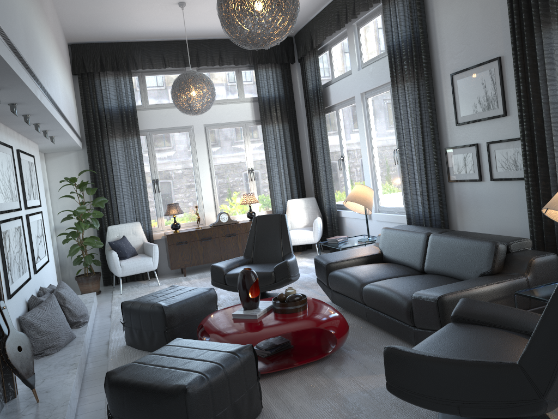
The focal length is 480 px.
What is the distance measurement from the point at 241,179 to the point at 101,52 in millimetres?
2618

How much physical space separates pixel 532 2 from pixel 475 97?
3.00 ft

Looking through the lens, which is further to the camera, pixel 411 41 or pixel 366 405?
pixel 411 41

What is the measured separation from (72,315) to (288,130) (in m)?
4.31

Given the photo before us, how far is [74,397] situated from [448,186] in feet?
11.6

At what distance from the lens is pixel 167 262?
6.94m

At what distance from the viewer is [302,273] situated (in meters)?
5.84

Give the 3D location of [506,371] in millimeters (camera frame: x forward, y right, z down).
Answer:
(1815, 855, 682)

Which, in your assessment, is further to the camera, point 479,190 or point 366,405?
point 479,190

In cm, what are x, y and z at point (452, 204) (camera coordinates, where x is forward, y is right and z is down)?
(454, 163, 13)

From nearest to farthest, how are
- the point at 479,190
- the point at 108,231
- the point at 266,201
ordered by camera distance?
the point at 479,190
the point at 108,231
the point at 266,201

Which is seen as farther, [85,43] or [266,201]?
[266,201]

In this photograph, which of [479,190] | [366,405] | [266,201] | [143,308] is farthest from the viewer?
[266,201]

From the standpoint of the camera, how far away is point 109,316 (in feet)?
16.3

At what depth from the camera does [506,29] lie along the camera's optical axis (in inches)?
145

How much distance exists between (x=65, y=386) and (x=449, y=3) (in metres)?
4.16

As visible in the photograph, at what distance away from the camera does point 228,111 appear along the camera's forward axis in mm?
7236

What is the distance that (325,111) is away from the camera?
676 centimetres

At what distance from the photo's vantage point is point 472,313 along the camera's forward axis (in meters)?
2.49

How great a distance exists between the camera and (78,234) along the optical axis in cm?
597

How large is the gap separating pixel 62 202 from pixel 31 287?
2742 mm

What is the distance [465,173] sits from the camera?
430 centimetres

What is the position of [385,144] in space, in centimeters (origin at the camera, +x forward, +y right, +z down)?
(564, 124, -53)
